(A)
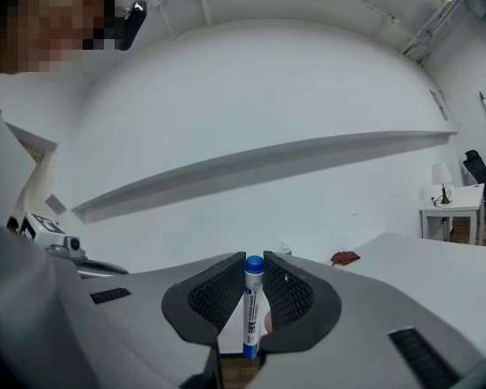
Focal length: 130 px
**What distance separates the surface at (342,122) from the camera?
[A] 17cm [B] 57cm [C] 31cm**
B

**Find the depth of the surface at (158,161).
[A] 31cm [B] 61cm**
B

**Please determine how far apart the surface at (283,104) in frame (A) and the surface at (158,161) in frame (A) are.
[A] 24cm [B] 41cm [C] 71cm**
C

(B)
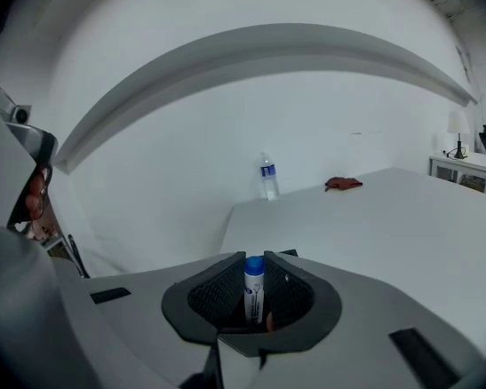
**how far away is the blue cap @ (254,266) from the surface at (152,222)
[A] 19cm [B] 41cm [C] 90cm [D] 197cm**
C

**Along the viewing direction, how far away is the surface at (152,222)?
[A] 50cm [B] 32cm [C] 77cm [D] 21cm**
C

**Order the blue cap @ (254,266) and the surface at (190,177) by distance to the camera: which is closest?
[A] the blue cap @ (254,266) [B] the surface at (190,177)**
A

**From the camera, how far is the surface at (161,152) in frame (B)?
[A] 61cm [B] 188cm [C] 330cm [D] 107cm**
A

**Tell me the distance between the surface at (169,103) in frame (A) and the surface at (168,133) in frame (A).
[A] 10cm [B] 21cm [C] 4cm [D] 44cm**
B

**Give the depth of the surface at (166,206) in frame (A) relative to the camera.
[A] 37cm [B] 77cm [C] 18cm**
B

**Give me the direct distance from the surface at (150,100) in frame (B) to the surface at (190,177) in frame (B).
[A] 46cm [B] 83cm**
A

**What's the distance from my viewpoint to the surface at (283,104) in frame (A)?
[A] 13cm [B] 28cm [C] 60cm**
C

